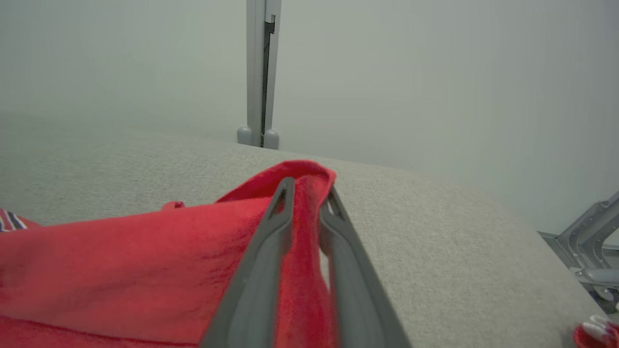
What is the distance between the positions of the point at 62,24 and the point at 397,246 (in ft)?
2.573

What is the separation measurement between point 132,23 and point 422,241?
67.0 cm

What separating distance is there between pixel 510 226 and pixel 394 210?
15.6 cm

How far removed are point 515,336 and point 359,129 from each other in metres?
0.500

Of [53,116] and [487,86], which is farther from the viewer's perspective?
[53,116]

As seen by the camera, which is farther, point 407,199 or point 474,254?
point 407,199

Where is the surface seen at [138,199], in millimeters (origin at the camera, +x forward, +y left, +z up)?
(221, 162, -26)

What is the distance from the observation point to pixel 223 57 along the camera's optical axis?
524mm

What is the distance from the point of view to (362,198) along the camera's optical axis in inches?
10.93

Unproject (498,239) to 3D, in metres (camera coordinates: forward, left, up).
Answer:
(0.262, -0.213, -0.077)

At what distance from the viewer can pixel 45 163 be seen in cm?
24.3

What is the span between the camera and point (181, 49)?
51.5 centimetres

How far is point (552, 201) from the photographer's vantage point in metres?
0.723

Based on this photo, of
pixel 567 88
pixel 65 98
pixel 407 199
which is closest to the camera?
pixel 407 199

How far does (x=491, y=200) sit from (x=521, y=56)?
387 mm

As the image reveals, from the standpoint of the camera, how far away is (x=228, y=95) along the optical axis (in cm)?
57.7

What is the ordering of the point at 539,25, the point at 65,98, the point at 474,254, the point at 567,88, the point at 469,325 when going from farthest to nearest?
the point at 65,98
the point at 567,88
the point at 539,25
the point at 474,254
the point at 469,325

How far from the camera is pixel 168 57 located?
1.729 ft

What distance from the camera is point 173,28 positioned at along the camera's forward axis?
49.1 centimetres

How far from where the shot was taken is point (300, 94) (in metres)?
0.571

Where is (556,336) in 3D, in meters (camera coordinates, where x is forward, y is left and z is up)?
(0.182, -0.205, -0.136)

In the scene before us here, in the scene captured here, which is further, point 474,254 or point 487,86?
point 487,86

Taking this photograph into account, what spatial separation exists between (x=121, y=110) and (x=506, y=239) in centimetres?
82.9
